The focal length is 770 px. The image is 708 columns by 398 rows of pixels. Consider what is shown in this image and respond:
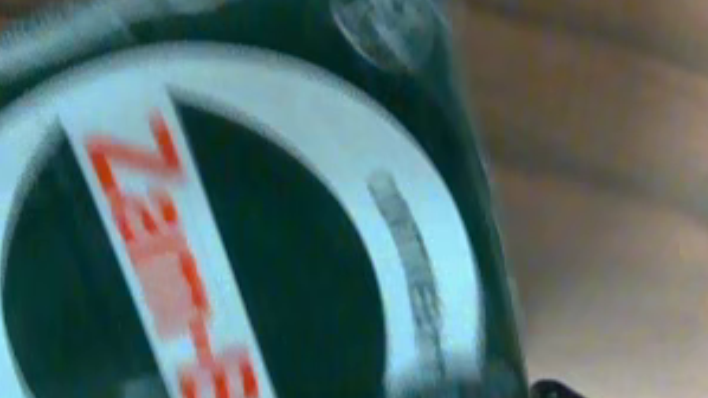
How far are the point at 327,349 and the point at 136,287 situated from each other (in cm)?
1.8

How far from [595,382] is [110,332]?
0.254ft

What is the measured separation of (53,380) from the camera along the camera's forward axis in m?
0.063

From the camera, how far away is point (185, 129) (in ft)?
0.201

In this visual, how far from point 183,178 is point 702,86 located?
0.242ft

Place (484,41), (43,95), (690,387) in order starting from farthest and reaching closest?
(690,387) → (484,41) → (43,95)

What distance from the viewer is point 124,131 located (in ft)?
0.197

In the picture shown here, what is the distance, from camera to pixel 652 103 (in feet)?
0.343

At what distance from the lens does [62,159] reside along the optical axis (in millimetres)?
59

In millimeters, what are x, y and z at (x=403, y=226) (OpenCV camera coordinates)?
(4, 2, 68)

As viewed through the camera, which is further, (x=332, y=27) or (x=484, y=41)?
(x=484, y=41)

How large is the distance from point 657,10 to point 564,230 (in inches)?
1.18

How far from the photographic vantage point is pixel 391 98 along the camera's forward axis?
2.58 inches

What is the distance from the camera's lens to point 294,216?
0.213 feet

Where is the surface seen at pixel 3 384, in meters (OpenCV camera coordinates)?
(-0.030, 0.016, 0.063)

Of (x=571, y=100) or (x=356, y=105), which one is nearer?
(x=356, y=105)

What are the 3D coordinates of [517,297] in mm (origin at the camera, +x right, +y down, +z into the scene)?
(21, 13, 109)

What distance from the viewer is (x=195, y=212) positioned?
0.063m

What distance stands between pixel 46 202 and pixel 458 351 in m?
0.038

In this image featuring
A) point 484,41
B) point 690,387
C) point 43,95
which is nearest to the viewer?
point 43,95

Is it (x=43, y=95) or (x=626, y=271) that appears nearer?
(x=43, y=95)

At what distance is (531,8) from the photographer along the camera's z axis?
0.317ft
